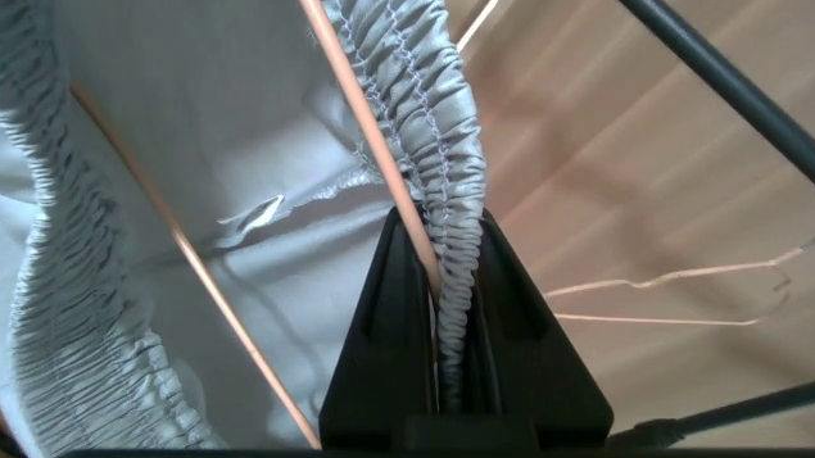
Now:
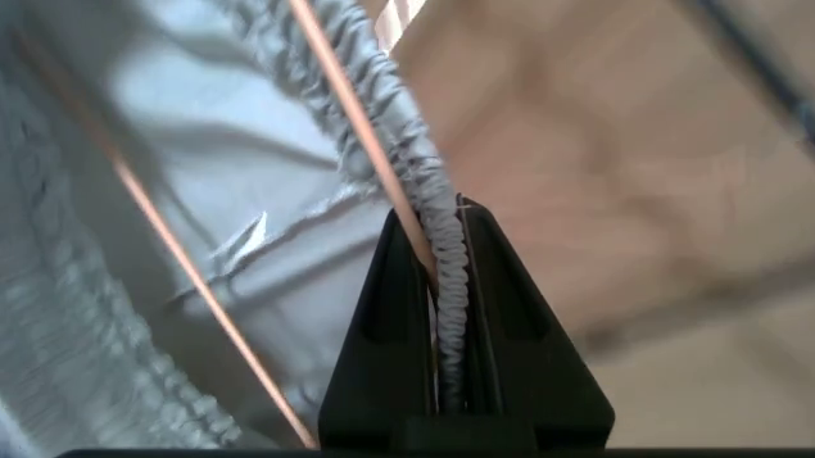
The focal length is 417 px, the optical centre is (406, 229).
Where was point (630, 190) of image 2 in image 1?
[662, 261]
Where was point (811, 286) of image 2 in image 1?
out of view
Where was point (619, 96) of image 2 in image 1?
[643, 171]
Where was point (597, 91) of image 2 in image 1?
[620, 166]
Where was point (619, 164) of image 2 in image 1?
[648, 236]
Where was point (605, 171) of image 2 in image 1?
[633, 242]
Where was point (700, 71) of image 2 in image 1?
[723, 146]
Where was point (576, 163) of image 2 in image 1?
[604, 235]
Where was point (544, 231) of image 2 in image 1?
[574, 302]
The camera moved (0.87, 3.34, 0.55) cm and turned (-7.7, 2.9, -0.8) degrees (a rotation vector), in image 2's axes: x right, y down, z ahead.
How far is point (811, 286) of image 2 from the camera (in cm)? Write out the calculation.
Match in image 1: out of view, so can't triangulate
Estimated depth ≈ 68.9 cm
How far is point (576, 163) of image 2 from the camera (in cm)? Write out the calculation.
Match in image 1: (604, 235)
Lens distortion: small
Corrected for the turn = (604, 235) rotated by (7.7, -2.9, 0.8) degrees = (580, 182)
Shift in y = 182 − 163 = 19 px
Pixels from centre = 182 − 229 = -47 px
Depth = (focal length × move down − pixels from centre × move ahead) ÷ shift = (417 × 3.34 − (-47) × 0.55) ÷ 19 = (1392.78 − (-25.85)) ÷ 19 = 1418.63 ÷ 19 = 74.7 cm
